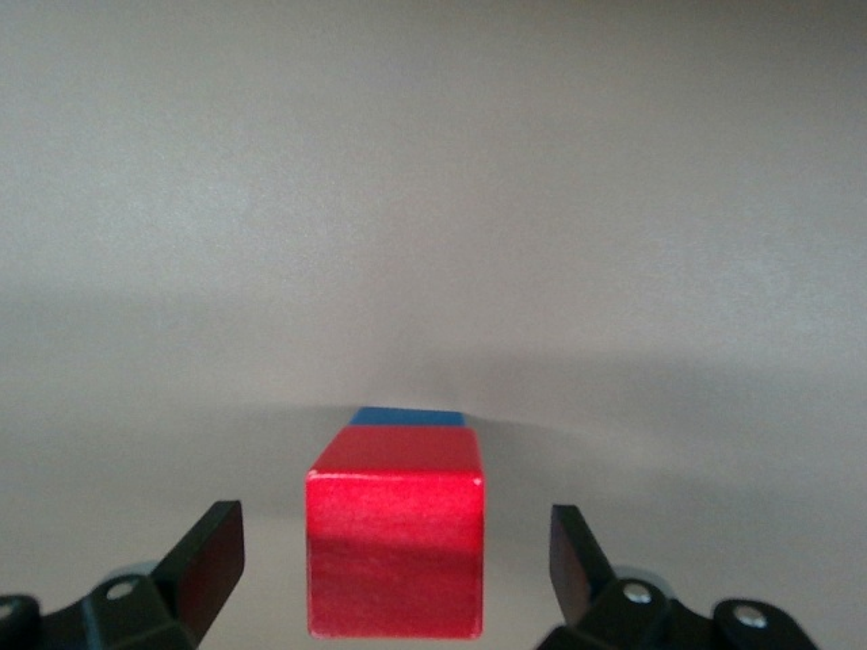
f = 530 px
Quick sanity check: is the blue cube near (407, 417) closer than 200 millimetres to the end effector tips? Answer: yes
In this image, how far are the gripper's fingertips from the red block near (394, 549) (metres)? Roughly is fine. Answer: 0.02
